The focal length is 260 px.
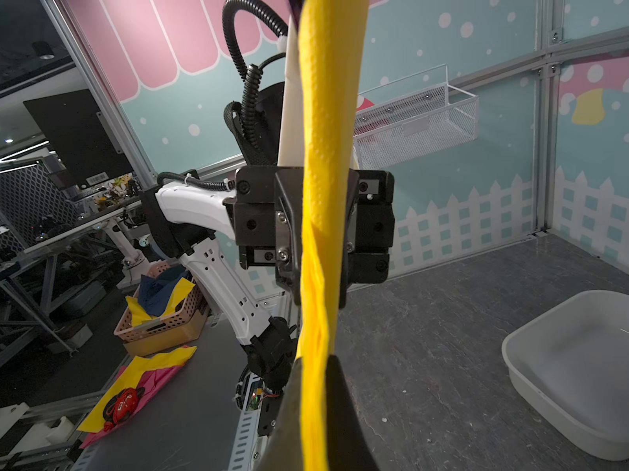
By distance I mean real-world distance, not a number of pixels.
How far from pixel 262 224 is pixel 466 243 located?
32.00 inches

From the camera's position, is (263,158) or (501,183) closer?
(263,158)

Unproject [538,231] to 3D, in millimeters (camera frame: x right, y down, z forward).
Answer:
(655, -12, 759)

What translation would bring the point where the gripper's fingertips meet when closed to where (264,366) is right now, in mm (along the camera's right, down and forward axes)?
(-93, 180, 404)

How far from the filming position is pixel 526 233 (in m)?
0.788

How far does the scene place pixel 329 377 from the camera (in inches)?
3.17

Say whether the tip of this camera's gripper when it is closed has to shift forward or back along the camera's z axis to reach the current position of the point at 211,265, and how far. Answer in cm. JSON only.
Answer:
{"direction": "forward", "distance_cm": 37.6}

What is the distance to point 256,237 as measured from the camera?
169 millimetres

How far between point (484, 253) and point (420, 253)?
171 mm

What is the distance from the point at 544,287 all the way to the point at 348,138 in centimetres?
70.5

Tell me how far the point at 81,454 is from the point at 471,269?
0.981m

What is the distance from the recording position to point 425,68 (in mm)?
618

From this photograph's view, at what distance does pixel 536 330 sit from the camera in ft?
1.454

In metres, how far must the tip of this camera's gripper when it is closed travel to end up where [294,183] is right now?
0.082

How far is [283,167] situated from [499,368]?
53.0 centimetres

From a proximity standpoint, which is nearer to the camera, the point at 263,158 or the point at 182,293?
the point at 263,158

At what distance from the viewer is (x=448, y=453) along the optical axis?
1.291 feet

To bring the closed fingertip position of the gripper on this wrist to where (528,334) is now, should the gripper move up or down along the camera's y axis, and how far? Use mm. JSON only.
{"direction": "down", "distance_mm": 108}

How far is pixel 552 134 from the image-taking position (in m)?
0.651

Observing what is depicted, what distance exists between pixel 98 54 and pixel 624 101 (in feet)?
3.668

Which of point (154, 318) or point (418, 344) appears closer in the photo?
point (418, 344)

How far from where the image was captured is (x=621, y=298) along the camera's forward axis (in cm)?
43.3

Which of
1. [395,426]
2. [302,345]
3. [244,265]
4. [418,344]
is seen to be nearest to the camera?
[302,345]

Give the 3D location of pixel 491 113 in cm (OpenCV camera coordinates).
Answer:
(45.6, -29.5, 66.0)

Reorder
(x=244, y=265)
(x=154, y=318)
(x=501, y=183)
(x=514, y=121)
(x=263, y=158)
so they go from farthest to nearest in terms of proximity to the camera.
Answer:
(x=154, y=318) > (x=501, y=183) > (x=514, y=121) > (x=263, y=158) > (x=244, y=265)

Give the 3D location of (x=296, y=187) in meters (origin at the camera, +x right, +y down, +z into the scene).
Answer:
(-0.009, -0.022, 0.131)

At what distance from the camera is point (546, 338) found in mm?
451
